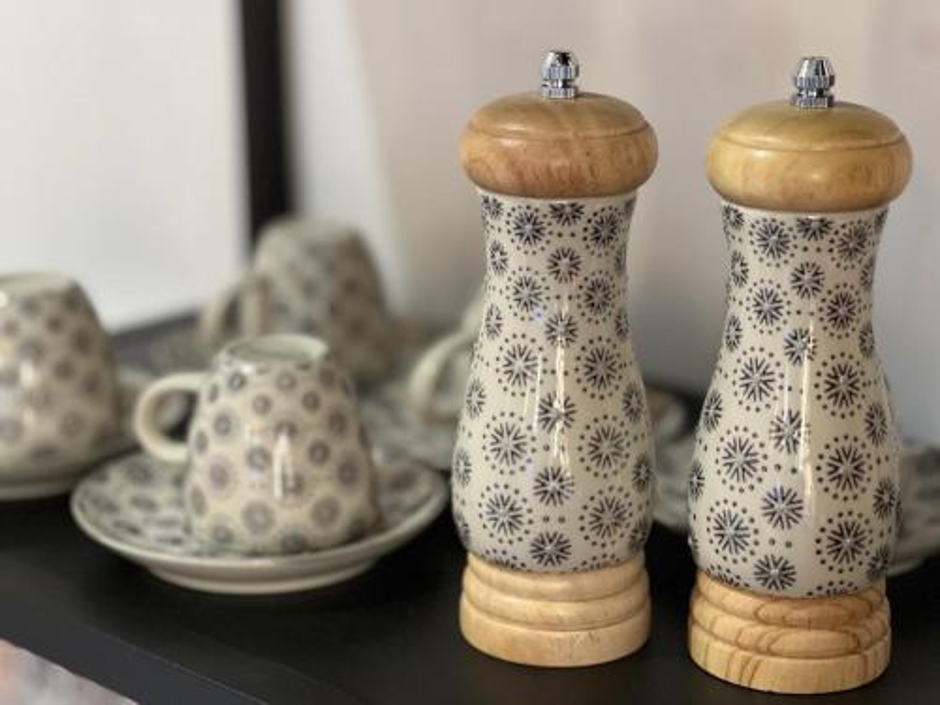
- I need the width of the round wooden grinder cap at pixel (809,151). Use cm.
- Approximately 6 cm.
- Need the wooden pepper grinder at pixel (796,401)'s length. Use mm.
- Looks like 185 mm.
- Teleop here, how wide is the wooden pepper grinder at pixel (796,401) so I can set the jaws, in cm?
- About 5 cm, judging by the image.
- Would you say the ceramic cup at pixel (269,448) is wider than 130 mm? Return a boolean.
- False
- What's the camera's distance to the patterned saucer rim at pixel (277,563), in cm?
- 84 cm from the camera.
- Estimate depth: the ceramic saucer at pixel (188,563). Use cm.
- Estimated at 84 cm.
